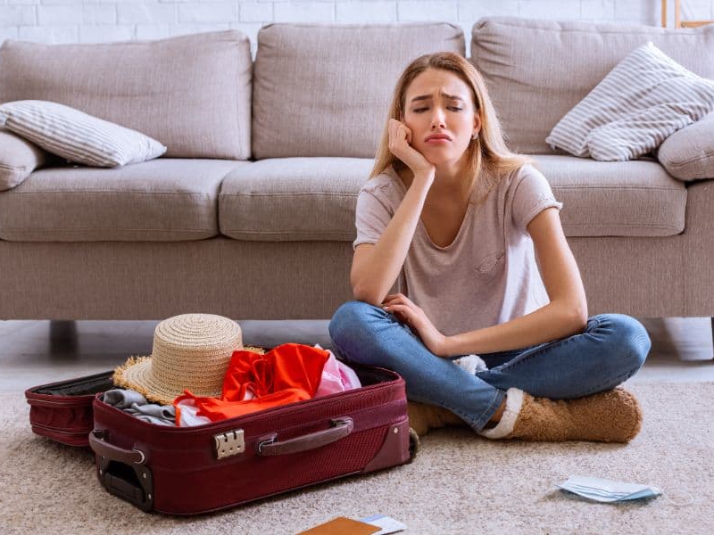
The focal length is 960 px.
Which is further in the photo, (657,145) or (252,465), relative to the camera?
(657,145)

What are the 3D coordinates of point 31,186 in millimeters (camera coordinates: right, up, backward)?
(-850, 211, -2508)

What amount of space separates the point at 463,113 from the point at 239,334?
62 cm

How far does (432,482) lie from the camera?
66.0 inches

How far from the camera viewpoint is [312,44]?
10.1ft

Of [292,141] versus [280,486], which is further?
[292,141]

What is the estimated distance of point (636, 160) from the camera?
264 cm

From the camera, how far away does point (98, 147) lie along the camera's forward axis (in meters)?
2.63

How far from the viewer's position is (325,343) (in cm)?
273

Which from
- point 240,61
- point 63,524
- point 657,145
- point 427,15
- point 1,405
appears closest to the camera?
point 63,524

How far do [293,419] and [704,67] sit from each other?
1.99 meters

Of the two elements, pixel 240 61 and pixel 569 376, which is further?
pixel 240 61

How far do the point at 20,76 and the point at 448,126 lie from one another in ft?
5.70

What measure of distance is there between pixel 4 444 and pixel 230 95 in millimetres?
1502

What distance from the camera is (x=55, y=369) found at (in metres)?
2.50

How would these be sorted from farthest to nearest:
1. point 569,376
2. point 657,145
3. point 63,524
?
1. point 657,145
2. point 569,376
3. point 63,524

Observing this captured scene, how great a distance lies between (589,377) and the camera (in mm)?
1815

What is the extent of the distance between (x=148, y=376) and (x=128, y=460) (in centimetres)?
29

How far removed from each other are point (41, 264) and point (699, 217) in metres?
1.70

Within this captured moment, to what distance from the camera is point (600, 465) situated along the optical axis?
1.73 metres

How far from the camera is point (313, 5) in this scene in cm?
386

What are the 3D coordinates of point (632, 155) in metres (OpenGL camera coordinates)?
(0.76, 0.31, -2.63)

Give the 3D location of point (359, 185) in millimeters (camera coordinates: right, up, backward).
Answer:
(6, 209, -2449)
